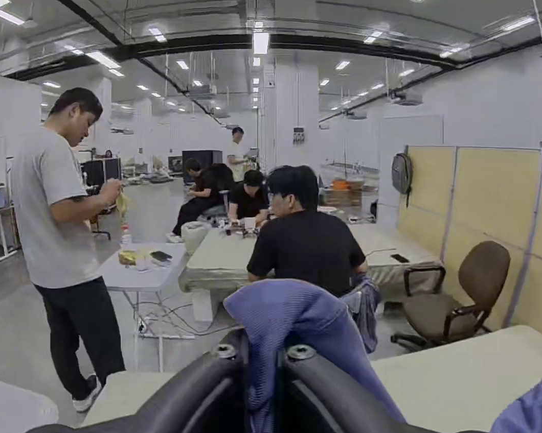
[request] How far is the spot at pixel (206, 70) from where the picture was taken in metres? No need to be exact. Leave out the unit.
[reply] 7.0
[request] How far is the spot at pixel (434, 94) from where the picture was taken in metres? No need to be exact. Leave out the unit.
[reply] 7.5
[request] How far is the spot at pixel (378, 282) from where the picture was taken in metres? No need to be exact. Leave out the unit.
[reply] 2.0
[request] How far is the spot at pixel (30, 282) from where the picture was taken in metres? No need to be exact. Leave out the unit.
[reply] 2.6
[request] How far is the spot at pixel (171, 103) from where the picture was taken in metres? No need to be exact. Leave out the unit.
[reply] 7.2
[request] How far is the spot at pixel (444, 239) from where the picture was taken in metres? No need to be exact. Leave out the unit.
[reply] 2.4
[request] does the spot at pixel (348, 23) sit further than 4m away from the lens
Write 1 for yes and 0 for no.
[reply] 1
